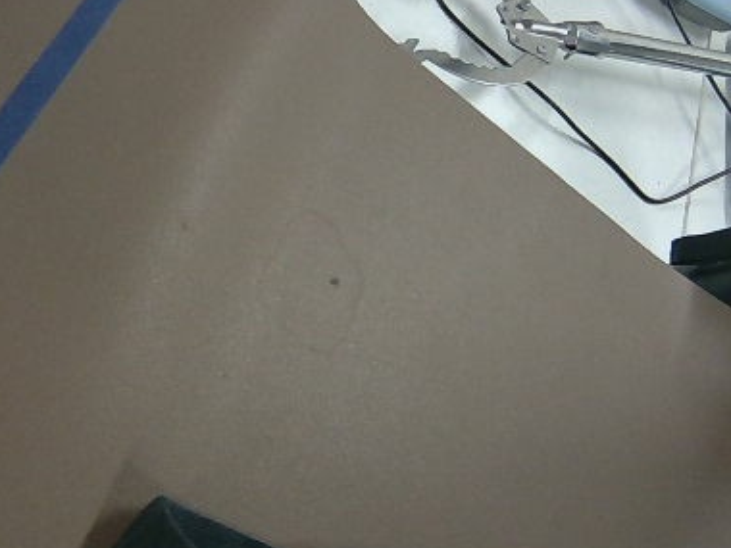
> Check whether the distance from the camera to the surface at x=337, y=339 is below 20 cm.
No
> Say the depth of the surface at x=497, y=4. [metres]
I'd say 0.556 m.
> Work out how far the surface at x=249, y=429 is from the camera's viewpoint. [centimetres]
The surface at x=249, y=429 sits about 28.7 cm away.
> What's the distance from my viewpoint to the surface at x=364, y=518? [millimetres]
Depth: 303 mm.
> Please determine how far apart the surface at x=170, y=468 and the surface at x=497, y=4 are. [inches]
Straight line: 15.5 in.
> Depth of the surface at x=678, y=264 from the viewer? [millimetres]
Around 513 mm.
